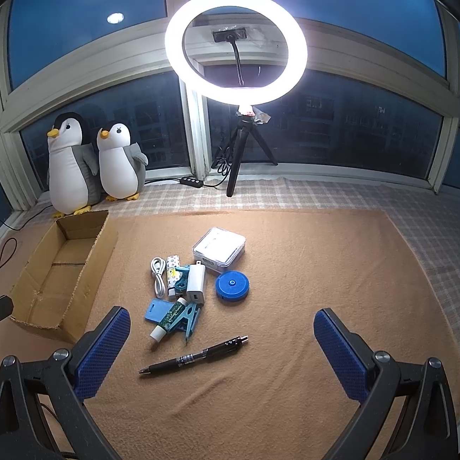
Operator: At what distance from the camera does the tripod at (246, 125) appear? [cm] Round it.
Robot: approximately 43 cm
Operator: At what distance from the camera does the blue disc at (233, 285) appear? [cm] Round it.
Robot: approximately 31 cm
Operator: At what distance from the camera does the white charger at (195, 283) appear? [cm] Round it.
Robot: approximately 29 cm
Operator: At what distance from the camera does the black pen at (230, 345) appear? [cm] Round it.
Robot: approximately 25 cm
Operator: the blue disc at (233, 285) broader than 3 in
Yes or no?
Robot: no
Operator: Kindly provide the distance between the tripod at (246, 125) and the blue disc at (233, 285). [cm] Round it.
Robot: approximately 35 cm
